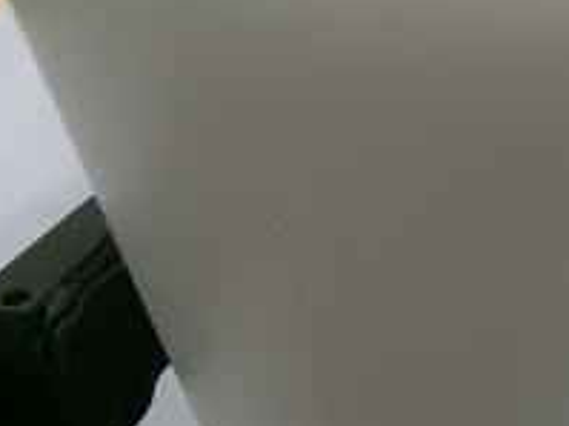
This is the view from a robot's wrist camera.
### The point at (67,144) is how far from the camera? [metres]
About 0.261 m.

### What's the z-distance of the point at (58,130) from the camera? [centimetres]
About 26.8 cm.

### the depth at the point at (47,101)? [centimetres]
About 28.4 cm.

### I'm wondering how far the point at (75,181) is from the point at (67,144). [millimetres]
About 26 mm.

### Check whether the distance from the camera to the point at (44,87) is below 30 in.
Yes.

